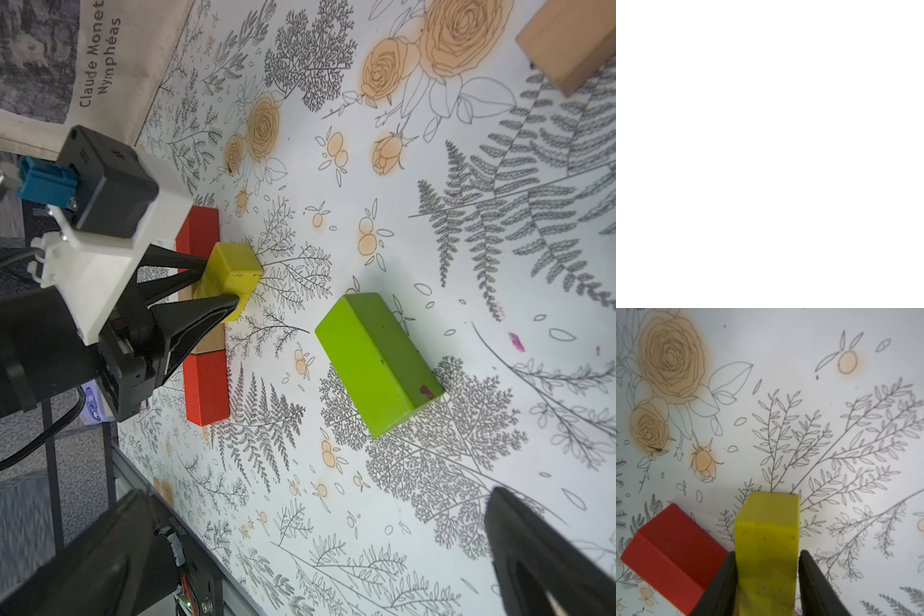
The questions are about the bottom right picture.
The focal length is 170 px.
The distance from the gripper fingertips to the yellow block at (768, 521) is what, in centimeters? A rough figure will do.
3 cm.
